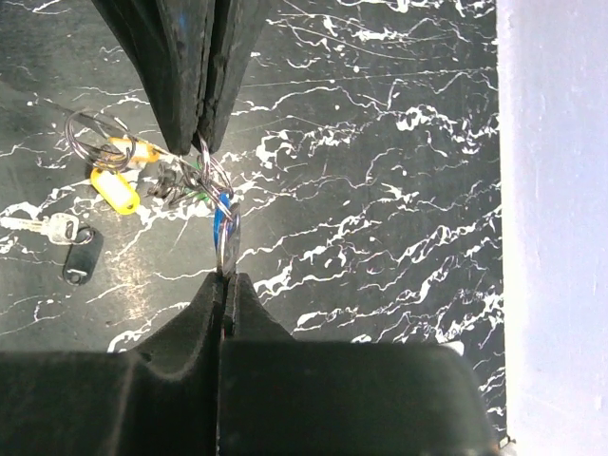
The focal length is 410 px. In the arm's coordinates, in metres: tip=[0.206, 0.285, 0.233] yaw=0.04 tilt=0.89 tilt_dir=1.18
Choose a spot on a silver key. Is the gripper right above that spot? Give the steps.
Silver key: pixel (50, 227)
Going straight down, the gripper lands at: (115, 234)
Gap right in the image ≈ -0.049 m
Gap up in the image ≈ 0.008 m
Image right, in the arm's axes = (cos(yaw), sin(yaw)) = (cos(0.04), sin(0.04)) = (0.999, 0.040)
Image up, in the arm's axes = (-sin(yaw), cos(yaw)) = (-0.040, 0.999)
Move = gap right × image right + gap up × image up = -0.049 × (0.999, 0.040) + 0.008 × (-0.040, 0.999) = (-0.049, 0.006) m
New position = tip + move = (0.206, 0.285) + (-0.049, 0.006) = (0.157, 0.291) m
Distance to move = √((-0.049)² + 0.006²) = 0.049 m
Lined up (within 0.02 m)? 0.049 ≥ 0.02, so no
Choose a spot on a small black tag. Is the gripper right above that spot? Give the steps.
Small black tag: pixel (79, 255)
Going straight down, the gripper lands at: (115, 234)
Gap right in the image ≈ -0.029 m
Gap up in the image ≈ -0.015 m
Image right, in the arm's axes = (cos(yaw), sin(yaw)) = (cos(0.04), sin(0.04)) = (0.999, 0.040)
Image up, in the arm's axes = (-sin(yaw), cos(yaw)) = (-0.040, 0.999)
Move = gap right × image right + gap up × image up = -0.029 × (0.999, 0.040) + (-0.015) × (-0.040, 0.999) = (-0.028, -0.016) m
New position = tip + move = (0.206, 0.285) + (-0.028, -0.016) = (0.178, 0.269) m
Distance to move = √((-0.028)² + (-0.016)²) = 0.032 m
Lined up (within 0.02 m)? 0.032 ≥ 0.02, so no
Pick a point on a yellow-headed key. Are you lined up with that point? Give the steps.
Yellow-headed key: pixel (114, 193)
Going straight down, the gripper lands at: (115, 234)
Gap right in the image ≈ -0.003 m
Gap up in the image ≈ 0.034 m
Image right, in the arm's axes = (cos(yaw), sin(yaw)) = (cos(0.04), sin(0.04)) = (0.999, 0.040)
Image up, in the arm's axes = (-sin(yaw), cos(yaw)) = (-0.040, 0.999)
Move = gap right × image right + gap up × image up = -0.003 × (0.999, 0.040) + 0.034 × (-0.040, 0.999) = (-0.004, 0.034) m
New position = tip + move = (0.206, 0.285) + (-0.004, 0.034) = (0.202, 0.319) m
Distance to move = √((-0.004)² + 0.034²) = 0.034 m
Lined up (within 0.02 m)? 0.034 ≥ 0.02, so no
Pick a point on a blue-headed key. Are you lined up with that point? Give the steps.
Blue-headed key: pixel (218, 219)
Going straight down, the gripper lands at: (115, 234)
Gap right in the image ≈ -0.006 m (as if seen from straight overhead; perspective puts the point's pixel right of the landing spot)
Gap up in the image ≈ 0.023 m
Image right, in the arm's axes = (cos(yaw), sin(yaw)) = (cos(0.04), sin(0.04)) = (0.999, 0.040)
Image up, in the arm's axes = (-sin(yaw), cos(yaw)) = (-0.040, 0.999)
Move = gap right × image right + gap up × image up = -0.006 × (0.999, 0.040) + 0.023 × (-0.040, 0.999) = (-0.007, 0.023) m
New position = tip + move = (0.206, 0.285) + (-0.007, 0.023) = (0.199, 0.308) m
Distance to move = √((-0.007)² + 0.023²) = 0.024 m
Lined up (within 0.02 m)? 0.024 ≥ 0.02, so no
